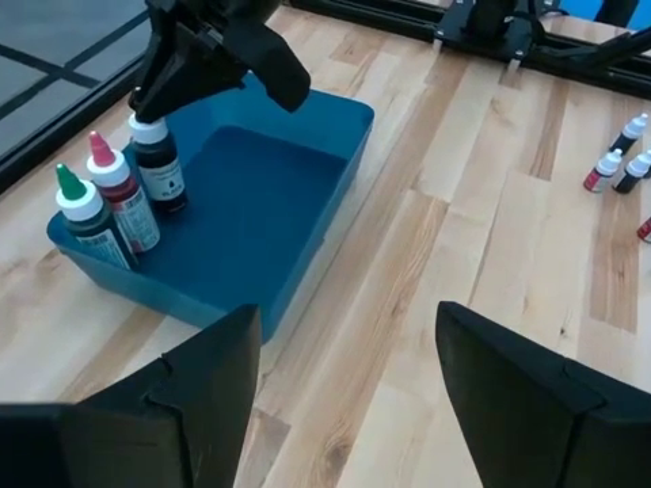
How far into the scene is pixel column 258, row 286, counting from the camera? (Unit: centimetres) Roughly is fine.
37 cm
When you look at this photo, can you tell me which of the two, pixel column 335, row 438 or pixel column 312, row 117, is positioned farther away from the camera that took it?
pixel column 312, row 117
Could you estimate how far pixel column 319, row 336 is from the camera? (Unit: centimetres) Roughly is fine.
35 cm
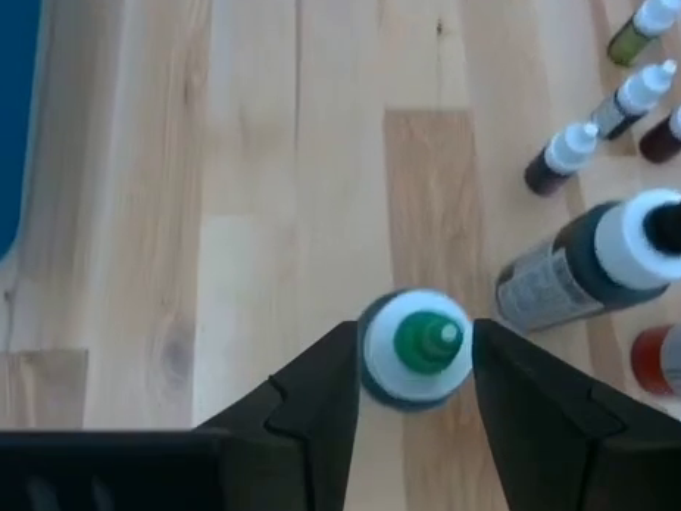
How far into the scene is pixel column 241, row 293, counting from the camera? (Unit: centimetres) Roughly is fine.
22 cm
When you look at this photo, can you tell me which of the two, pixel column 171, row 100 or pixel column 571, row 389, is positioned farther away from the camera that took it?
pixel column 171, row 100
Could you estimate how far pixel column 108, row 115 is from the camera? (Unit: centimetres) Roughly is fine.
24 cm
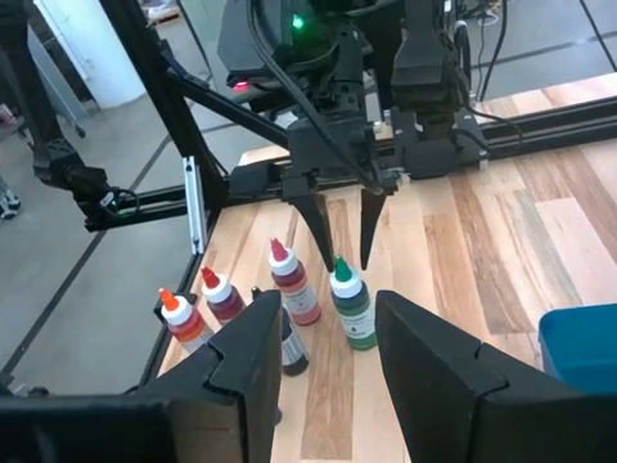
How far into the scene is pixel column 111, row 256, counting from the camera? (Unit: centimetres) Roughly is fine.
226 cm
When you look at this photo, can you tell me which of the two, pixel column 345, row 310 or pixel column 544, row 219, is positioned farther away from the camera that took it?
pixel column 544, row 219
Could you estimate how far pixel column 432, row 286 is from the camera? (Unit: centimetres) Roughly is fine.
47 cm
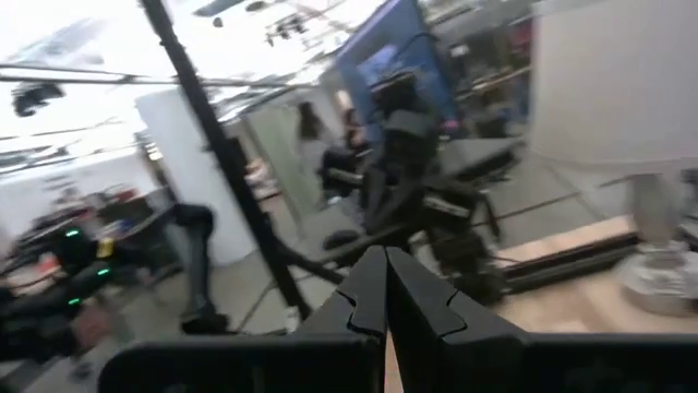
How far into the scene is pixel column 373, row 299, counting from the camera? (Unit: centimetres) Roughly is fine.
7 cm
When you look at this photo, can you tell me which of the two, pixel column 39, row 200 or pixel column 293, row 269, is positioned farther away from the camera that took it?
pixel column 39, row 200
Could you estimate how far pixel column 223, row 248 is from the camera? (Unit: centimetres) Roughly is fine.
447 cm
